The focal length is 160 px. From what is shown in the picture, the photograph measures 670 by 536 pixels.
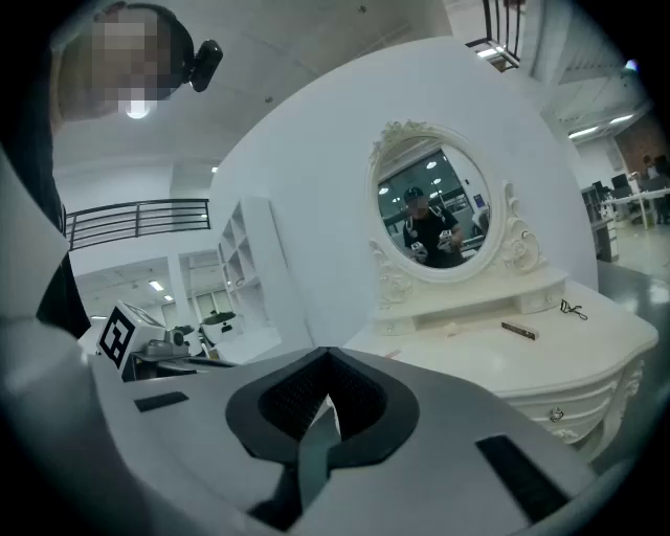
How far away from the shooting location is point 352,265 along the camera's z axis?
2.818ft

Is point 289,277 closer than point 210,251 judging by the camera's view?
Yes

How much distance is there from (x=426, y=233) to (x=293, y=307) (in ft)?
3.262

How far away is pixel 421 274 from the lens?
0.598m

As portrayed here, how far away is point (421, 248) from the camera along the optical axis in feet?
2.029

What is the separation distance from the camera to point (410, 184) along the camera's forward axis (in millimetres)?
591

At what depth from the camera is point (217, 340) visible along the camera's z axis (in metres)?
1.794

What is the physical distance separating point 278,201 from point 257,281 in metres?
0.652

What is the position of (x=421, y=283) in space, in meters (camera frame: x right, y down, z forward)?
(0.381, 0.057, 0.615)

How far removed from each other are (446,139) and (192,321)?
3.565m

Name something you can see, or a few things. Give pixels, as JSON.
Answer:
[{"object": "pencil", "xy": [518, 330]}, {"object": "curler", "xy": [573, 308]}]

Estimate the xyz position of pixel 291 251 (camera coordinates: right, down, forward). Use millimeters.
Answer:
(-302, -137, 1176)

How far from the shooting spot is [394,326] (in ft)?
1.944

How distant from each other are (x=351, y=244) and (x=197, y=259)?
360.9 cm

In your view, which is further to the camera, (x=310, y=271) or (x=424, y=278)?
(x=310, y=271)

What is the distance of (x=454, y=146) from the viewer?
16.72 inches

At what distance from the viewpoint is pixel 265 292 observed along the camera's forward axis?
1.045m

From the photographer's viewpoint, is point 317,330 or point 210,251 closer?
point 317,330
